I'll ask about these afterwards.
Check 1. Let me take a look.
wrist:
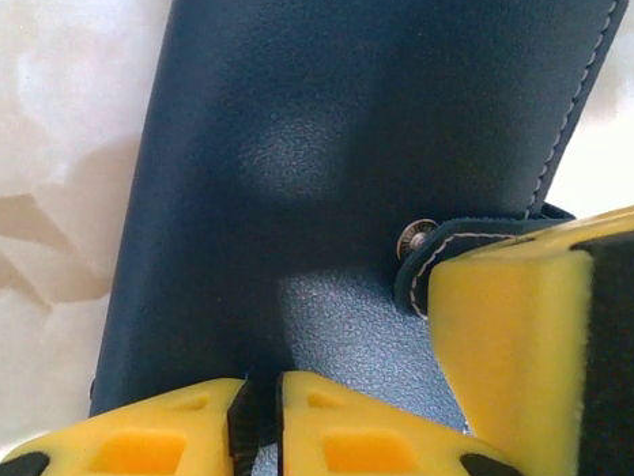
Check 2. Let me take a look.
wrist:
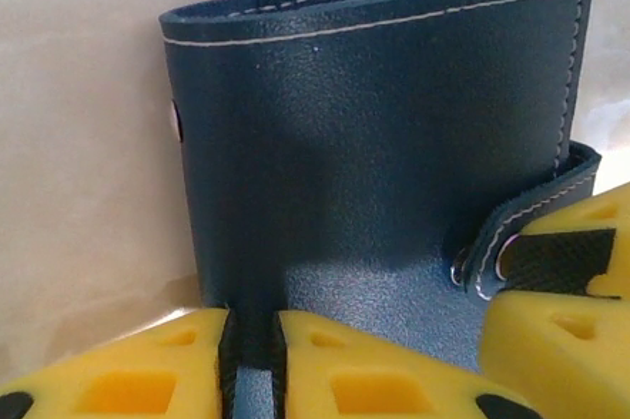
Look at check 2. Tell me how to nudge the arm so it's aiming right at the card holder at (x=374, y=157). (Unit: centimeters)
2 centimeters to the right; 3 centimeters up.
